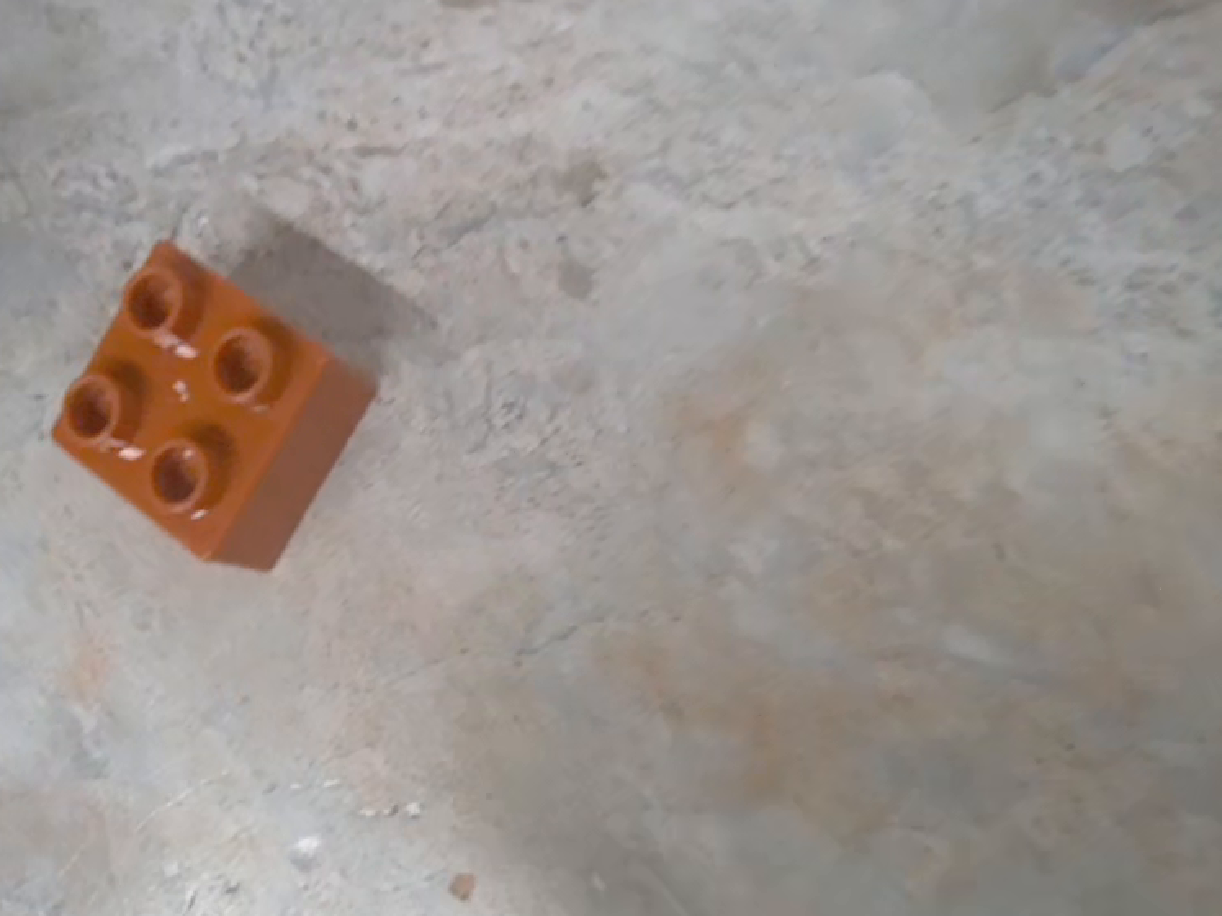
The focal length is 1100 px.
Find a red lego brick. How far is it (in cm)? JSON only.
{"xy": [205, 414], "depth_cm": 15.3}
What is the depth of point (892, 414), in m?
0.146
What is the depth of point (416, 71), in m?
0.171
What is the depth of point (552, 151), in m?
0.163
